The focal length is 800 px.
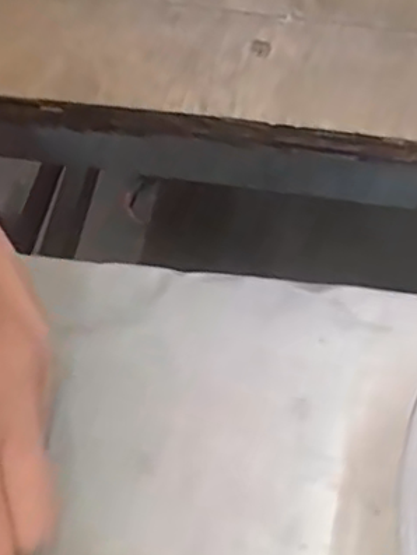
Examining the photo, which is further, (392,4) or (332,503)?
(392,4)

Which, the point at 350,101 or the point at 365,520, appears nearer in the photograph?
the point at 365,520

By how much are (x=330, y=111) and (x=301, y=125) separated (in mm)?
11

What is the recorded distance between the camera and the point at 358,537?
0.225 meters

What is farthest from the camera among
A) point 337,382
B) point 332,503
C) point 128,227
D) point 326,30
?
point 128,227

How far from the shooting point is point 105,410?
9.51 inches

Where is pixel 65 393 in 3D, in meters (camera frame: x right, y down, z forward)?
(-0.043, 0.035, 0.243)

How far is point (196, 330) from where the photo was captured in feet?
0.861

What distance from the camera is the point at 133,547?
0.220m

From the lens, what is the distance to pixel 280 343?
10.18 inches

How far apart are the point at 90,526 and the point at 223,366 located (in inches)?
2.46

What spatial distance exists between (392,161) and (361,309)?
5.3 centimetres

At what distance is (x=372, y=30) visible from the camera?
0.288 metres

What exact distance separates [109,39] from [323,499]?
174 mm

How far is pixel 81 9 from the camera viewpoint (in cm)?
29.7

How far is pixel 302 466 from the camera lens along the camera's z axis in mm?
233

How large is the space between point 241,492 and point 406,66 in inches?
6.22

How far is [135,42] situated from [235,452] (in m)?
0.148

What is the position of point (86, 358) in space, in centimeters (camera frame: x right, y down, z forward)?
(-3.8, 2.5, 25.1)

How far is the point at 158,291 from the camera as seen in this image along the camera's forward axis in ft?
0.893

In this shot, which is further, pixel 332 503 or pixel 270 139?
pixel 270 139

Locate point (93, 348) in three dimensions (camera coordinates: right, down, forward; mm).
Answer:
(-36, 22, 252)

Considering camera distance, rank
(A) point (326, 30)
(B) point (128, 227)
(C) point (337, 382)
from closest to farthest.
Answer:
(C) point (337, 382), (A) point (326, 30), (B) point (128, 227)
